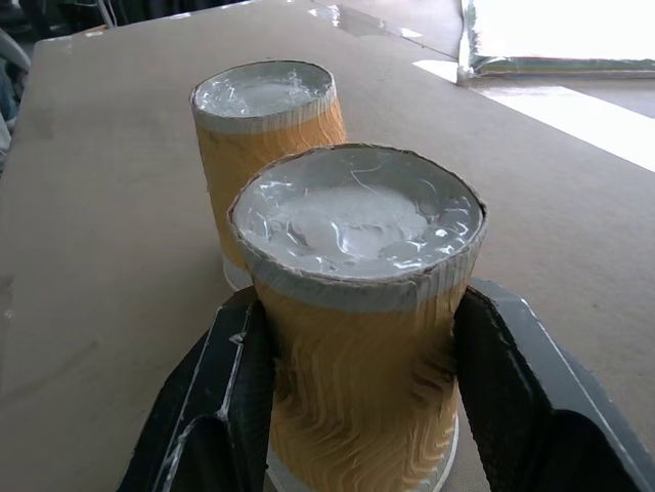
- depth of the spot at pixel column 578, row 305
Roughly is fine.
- 15cm
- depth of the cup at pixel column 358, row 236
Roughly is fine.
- 8cm
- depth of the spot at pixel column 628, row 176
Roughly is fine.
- 21cm
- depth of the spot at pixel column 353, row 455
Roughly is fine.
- 9cm
